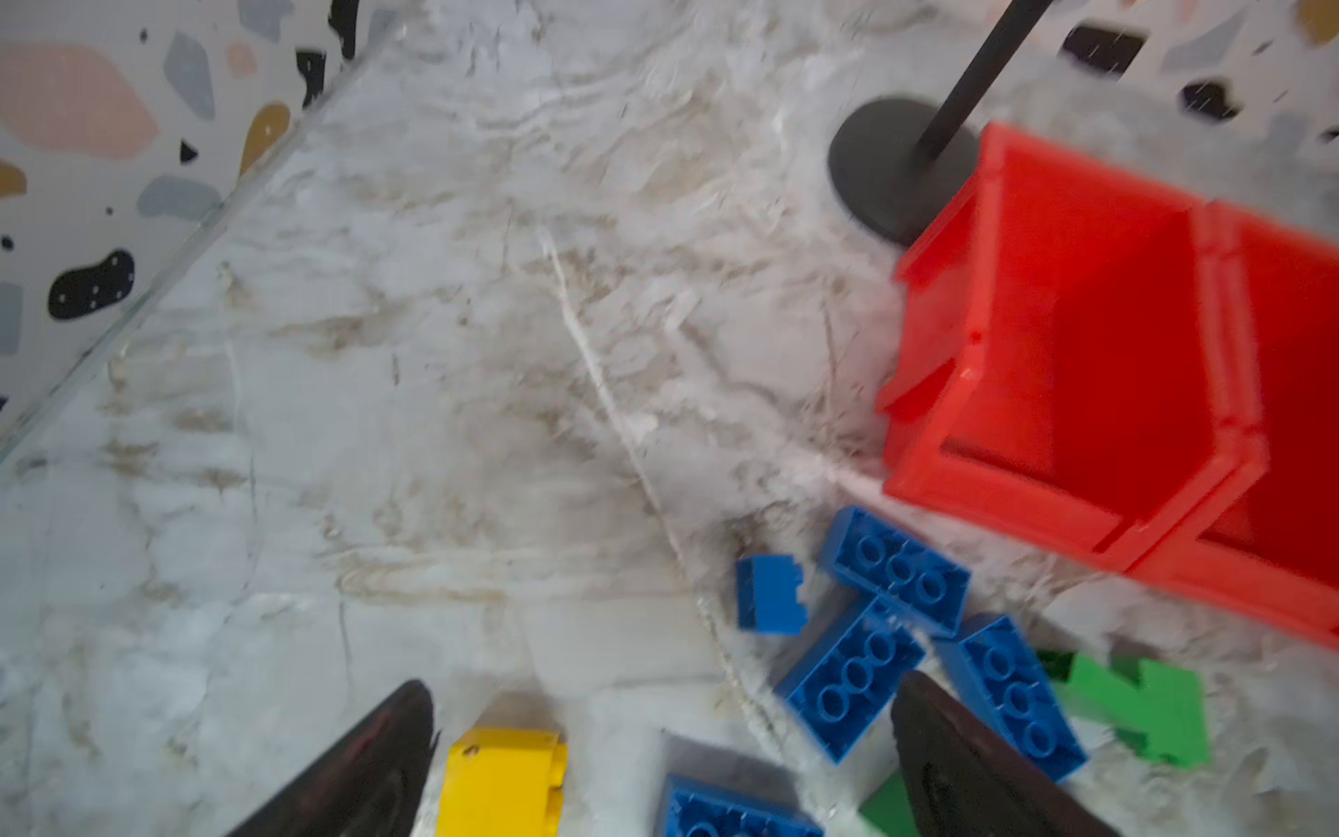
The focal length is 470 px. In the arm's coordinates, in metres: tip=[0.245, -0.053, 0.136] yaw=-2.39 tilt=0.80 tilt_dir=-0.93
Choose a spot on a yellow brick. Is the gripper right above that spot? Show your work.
Yellow brick: at (504, 765)
Spot straight below the gripper: (622, 654)
Error right in the picture: about -0.045 m
Error up in the picture: about -0.033 m
Picture right, in the arm's axes = (cos(yaw), sin(yaw)) = (cos(-2.39), sin(-2.39)) = (-0.731, -0.683)
Picture up, in the arm's axes = (-sin(yaw), cos(yaw)) = (0.683, -0.731)
Move = error right * picture right + error up * picture up = -0.045 * (-0.731, -0.683) + (-0.033) * (0.683, -0.731) = (0.010, 0.055) m
Target = tip + move = (0.245, -0.053) + (0.010, 0.055) = (0.255, 0.002) m
Length of the move = sqrt(0.010^2 + 0.055^2) = 0.056 m
Lined up (within 0.02 m)? 0.056 >= 0.02, so no
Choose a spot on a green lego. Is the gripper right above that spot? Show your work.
Green lego: at (1141, 695)
Spot straight below the gripper: (622, 654)
Error right in the picture: about 0.233 m
Error up in the picture: about -0.018 m
Picture right, in the arm's axes = (cos(yaw), sin(yaw)) = (cos(-2.39), sin(-2.39)) = (-0.731, -0.683)
Picture up, in the arm's axes = (-sin(yaw), cos(yaw)) = (0.683, -0.731)
Move = error right * picture right + error up * picture up = 0.233 * (-0.731, -0.683) + (-0.018) * (0.683, -0.731) = (-0.183, -0.146) m
Target = tip + move = (0.245, -0.053) + (-0.183, -0.146) = (0.062, -0.199) m
Length of the move = sqrt((-0.183)^2 + (-0.146)^2) = 0.234 m
Lined up (within 0.02 m)? 0.234 >= 0.02, so no
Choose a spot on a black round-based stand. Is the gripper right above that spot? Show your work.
Black round-based stand: at (904, 146)
Spot straight below the gripper: (622, 654)
Error right in the picture: about 0.180 m
Error up in the picture: about 0.289 m
Picture right, in the arm's axes = (cos(yaw), sin(yaw)) = (cos(-2.39), sin(-2.39)) = (-0.731, -0.683)
Picture up, in the arm's axes = (-sin(yaw), cos(yaw)) = (0.683, -0.731)
Move = error right * picture right + error up * picture up = 0.180 * (-0.731, -0.683) + 0.289 * (0.683, -0.731) = (0.066, -0.334) m
Target = tip + move = (0.245, -0.053) + (0.066, -0.334) = (0.311, -0.387) m
Length of the move = sqrt(0.066^2 + (-0.334)^2) = 0.340 m
Lined up (within 0.02 m)? 0.340 >= 0.02, so no
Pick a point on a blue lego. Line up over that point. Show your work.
Blue lego: at (992, 667)
Spot straight below the gripper: (622, 654)
Error right in the picture: about 0.176 m
Error up in the picture: about -0.007 m
Picture right, in the arm's axes = (cos(yaw), sin(yaw)) = (cos(-2.39), sin(-2.39)) = (-0.731, -0.683)
Picture up, in the arm's axes = (-sin(yaw), cos(yaw)) = (0.683, -0.731)
Move = error right * picture right + error up * picture up = 0.176 * (-0.731, -0.683) + (-0.007) * (0.683, -0.731) = (-0.133, -0.115) m
Target = tip + move = (0.245, -0.053) + (-0.133, -0.115) = (0.112, -0.168) m
Length of the move = sqrt((-0.133)^2 + (-0.115)^2) = 0.176 m
Already lined up (within 0.02 m)? 0.176 >= 0.02, so no
